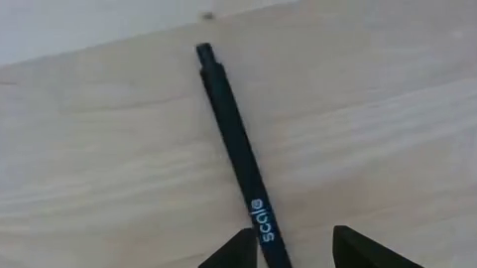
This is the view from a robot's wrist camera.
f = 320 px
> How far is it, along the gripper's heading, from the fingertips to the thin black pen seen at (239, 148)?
I'd say 3.3cm.
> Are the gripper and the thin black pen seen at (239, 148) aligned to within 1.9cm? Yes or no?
no
